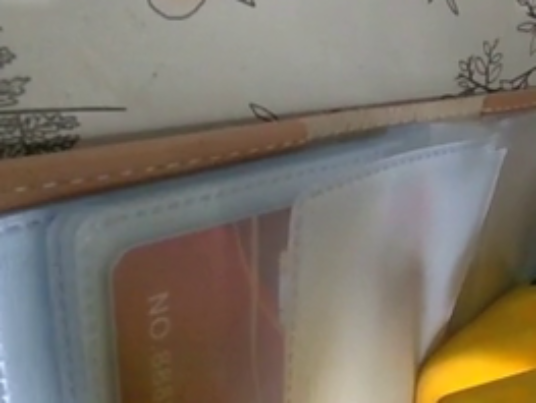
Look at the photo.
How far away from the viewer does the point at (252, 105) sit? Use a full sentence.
From where the picture was taken, the point at (252, 105) is about 4 inches away.

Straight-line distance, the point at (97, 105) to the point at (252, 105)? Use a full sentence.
A straight line from the point at (97, 105) to the point at (252, 105) would be 1 inch long.

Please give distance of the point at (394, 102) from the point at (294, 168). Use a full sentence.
distance from the point at (394, 102) to the point at (294, 168) is roughly 1 inch

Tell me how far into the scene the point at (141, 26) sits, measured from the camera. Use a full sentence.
The image puts the point at (141, 26) at a depth of 3 inches.

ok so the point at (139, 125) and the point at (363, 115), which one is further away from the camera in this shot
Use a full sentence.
When the point at (139, 125) and the point at (363, 115) are compared by camera distance, the farther is the point at (363, 115).

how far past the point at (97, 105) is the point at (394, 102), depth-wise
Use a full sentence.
The point at (394, 102) sits deeper in the scene than the point at (97, 105), by 1 inch.

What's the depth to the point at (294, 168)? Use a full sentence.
The distance between the lens and the point at (294, 168) is 4 inches.

